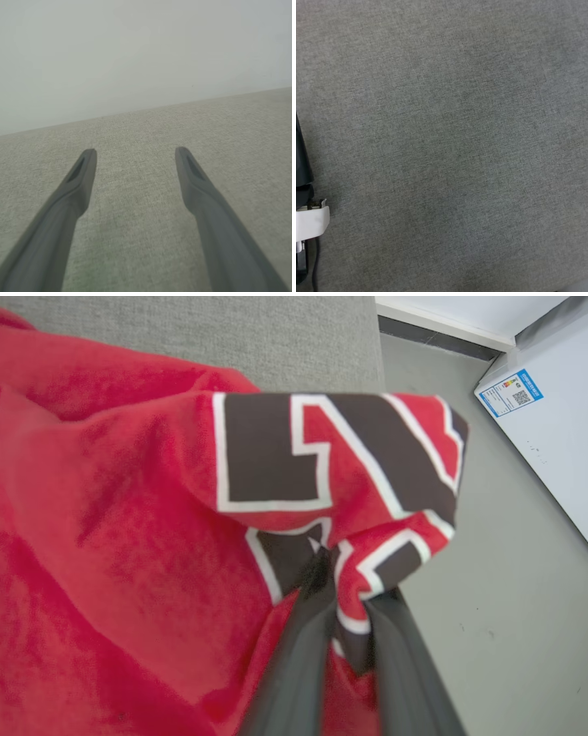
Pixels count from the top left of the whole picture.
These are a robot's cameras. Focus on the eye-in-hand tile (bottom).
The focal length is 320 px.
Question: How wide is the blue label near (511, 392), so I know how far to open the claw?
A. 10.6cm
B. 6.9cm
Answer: B

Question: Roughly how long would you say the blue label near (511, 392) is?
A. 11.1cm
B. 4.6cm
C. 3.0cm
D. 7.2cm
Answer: A

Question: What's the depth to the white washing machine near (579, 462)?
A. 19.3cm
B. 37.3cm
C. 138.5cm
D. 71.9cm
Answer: D

